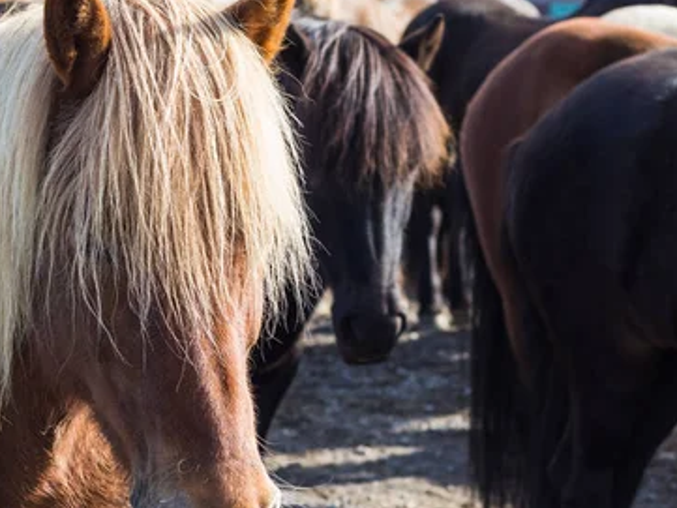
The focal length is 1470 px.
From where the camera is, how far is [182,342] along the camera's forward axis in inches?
73.5

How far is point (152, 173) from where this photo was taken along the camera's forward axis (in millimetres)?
1875

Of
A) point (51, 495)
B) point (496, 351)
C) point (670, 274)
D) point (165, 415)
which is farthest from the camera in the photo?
point (496, 351)

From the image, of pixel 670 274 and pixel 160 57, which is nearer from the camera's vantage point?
pixel 160 57

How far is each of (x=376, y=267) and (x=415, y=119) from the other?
0.46m

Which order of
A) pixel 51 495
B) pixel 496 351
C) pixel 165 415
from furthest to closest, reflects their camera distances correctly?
pixel 496 351 → pixel 51 495 → pixel 165 415

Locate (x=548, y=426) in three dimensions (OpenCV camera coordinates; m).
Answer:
(0.60, 0.49, 4.19)

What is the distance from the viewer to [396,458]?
19.3 feet

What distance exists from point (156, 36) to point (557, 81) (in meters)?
3.55

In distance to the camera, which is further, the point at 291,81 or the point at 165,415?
the point at 291,81

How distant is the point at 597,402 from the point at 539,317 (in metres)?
0.38

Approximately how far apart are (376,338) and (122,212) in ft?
6.48

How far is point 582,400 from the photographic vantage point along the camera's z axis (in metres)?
3.94

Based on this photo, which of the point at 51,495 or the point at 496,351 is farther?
the point at 496,351

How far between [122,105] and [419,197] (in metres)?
4.58

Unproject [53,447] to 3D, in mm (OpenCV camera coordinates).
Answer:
(-431, 292, 2211)

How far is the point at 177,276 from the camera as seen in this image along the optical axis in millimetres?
1867

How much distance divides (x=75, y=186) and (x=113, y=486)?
608 mm

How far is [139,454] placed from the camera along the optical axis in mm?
1886

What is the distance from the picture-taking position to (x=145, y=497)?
6.07 ft

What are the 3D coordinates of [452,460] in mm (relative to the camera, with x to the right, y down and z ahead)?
(456, 823, 5859)

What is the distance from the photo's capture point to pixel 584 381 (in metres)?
3.93

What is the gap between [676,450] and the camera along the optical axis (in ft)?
19.7
